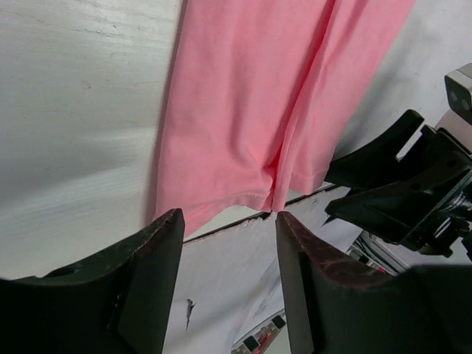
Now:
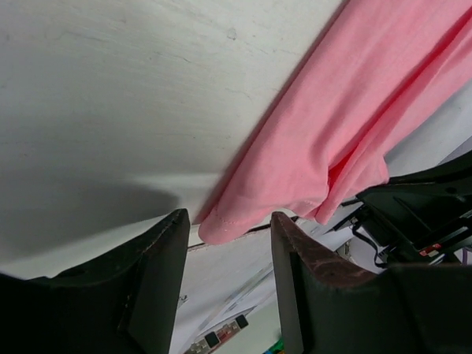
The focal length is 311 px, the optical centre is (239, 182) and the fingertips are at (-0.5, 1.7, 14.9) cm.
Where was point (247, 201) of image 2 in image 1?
[174, 204]
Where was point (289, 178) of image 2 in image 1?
[213, 177]
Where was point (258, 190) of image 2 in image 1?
[179, 193]
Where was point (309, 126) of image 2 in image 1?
[208, 131]
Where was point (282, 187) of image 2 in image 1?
[207, 186]
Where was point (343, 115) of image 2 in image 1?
[241, 114]
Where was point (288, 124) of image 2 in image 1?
[180, 134]
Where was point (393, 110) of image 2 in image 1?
[302, 98]
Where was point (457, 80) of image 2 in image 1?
[372, 56]
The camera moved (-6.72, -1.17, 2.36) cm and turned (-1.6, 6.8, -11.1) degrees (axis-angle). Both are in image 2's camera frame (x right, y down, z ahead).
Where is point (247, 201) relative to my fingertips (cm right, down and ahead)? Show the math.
In image 1: (174, 204)
Lens distortion: small
Without the rotation = (174, 204) rotated by (1.6, -6.8, 11.1) degrees = (132, 179)
Shift in x = 132 − 247 = -115 px
Pixels from centre = 132 − 239 = -107 px
Depth = (focal length × move right − pixels from centre × move ahead) / shift = (311 × (-6.72) − (-107) × 2.36) / (-115) = (-2089.92 − (-252.52)) / (-115) = -1837.4 / (-115) = 16.0 cm
Right of the camera = (x − centre x) × depth / focal length = (247 − 239) × 16.0 / 311 = 0.4 cm
Down from the camera = (y − centre y) × depth / focal length = (201 − 182) × 16.0 / 311 = 1.0 cm
From the fingertips = (right, down, depth) − fingertips = (0.4, 1.0, 16.0) − (-0.5, 1.7, 14.9) = (0.9, -0.7, 1.1) cm
Would closing now pinch that exact spot? maybe
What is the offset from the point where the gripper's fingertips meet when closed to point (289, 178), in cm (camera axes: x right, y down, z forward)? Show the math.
In image 1: (213, 177)
Lens distortion: small
Without the rotation = (213, 177) rotated by (1.6, -6.8, 11.1) degrees = (178, 160)
Shift in x = 178 − 289 = -111 px
Pixels from centre = 178 − 239 = -61 px
Depth = (focal length × move right − pixels from centre × move ahead) / shift = (311 × (-6.72) − (-61) × 2.36) / (-111) = (-2089.92 − (-143.96)) / (-111) = -1945.96 / (-111) = 17.5 cm
Right of the camera = (x − centre x) × depth / focal length = (289 − 239) × 17.5 / 311 = 2.8 cm
Down from the camera = (y − centre y) × depth / focal length = (178 − 182) × 17.5 / 311 = -0.2 cm
From the fingertips = (right, down, depth) − fingertips = (2.8, -0.2, 17.5) − (-0.5, 1.7, 14.9) = (3.3, -1.9, 2.6) cm
Would closing now pinch that exact spot? no
